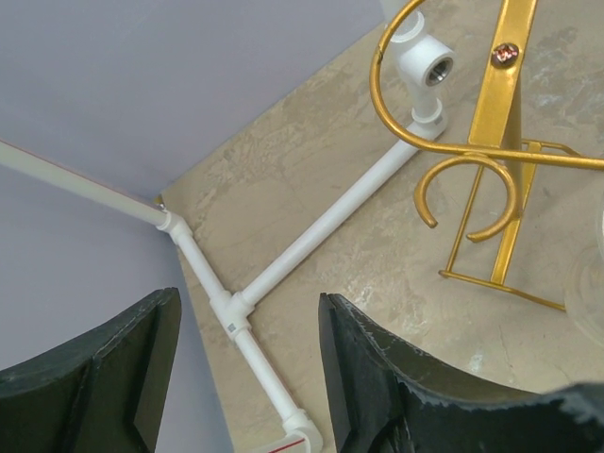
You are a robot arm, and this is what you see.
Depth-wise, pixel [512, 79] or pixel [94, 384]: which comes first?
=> Pixel [94, 384].
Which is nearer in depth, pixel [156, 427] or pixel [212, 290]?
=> Pixel [156, 427].
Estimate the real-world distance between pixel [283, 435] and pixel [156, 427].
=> 43.2 centimeters.
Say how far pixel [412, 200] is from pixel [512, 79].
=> 35.0 centimeters.
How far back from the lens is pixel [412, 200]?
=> 50.6 centimeters.
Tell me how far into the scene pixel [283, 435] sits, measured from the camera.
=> 49.6 centimeters.
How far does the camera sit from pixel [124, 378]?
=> 8.6 centimeters.
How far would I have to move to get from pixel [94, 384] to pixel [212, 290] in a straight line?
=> 51.1 centimeters.
